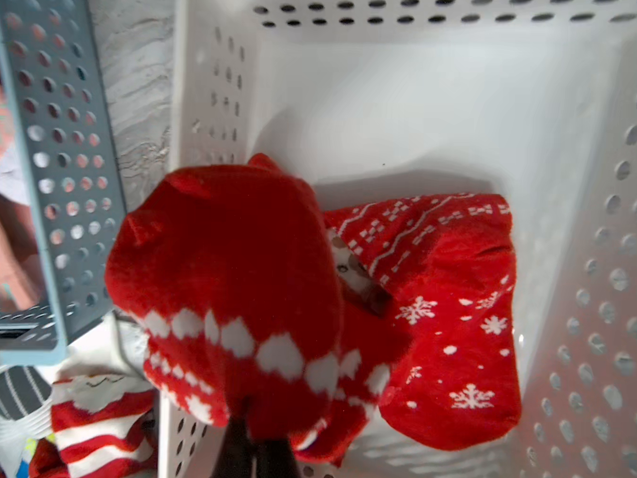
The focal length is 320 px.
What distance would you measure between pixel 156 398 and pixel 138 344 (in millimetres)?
47

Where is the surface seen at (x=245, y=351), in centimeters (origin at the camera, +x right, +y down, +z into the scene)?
(-1.8, 2.5, 7.5)

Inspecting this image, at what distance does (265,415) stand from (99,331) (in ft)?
0.812

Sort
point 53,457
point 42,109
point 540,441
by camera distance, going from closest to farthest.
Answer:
1. point 42,109
2. point 540,441
3. point 53,457

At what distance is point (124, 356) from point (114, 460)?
0.074 metres

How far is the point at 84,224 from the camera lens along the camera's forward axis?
7.51 inches

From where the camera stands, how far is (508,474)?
0.751 feet

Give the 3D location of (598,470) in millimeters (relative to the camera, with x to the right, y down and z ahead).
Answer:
(117, 93, 167)

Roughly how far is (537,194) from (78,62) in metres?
0.299

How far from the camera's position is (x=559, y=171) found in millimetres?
197

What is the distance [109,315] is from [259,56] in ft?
0.750

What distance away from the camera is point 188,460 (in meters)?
0.202

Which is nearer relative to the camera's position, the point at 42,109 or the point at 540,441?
the point at 42,109

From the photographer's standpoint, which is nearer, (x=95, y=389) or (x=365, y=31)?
(x=365, y=31)

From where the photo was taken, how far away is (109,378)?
0.796ft

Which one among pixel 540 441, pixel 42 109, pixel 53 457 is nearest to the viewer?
pixel 42 109

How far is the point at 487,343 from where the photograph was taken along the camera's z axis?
21.3cm

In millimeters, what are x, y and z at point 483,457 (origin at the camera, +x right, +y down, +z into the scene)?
(103, 132, 235)

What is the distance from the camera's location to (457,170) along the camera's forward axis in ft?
0.664

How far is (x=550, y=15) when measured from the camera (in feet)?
0.541

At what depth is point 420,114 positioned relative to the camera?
20.0 centimetres

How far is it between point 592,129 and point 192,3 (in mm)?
206
